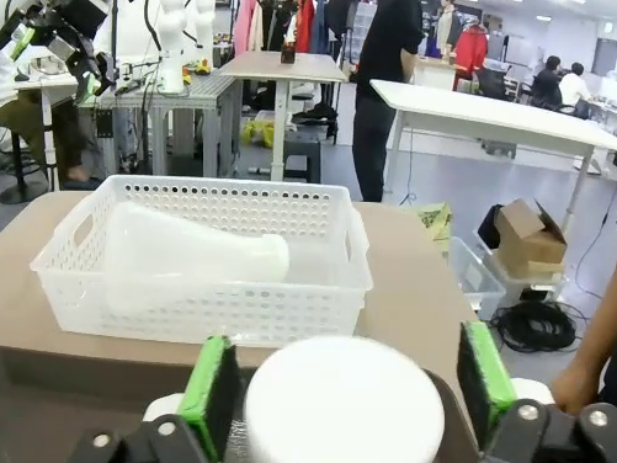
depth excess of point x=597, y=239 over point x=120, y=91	2 ft
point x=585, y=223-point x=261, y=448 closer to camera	point x=261, y=448
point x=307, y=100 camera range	16 ft
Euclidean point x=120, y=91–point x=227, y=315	7 ft
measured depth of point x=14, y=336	1 ft
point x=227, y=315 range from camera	1 ft
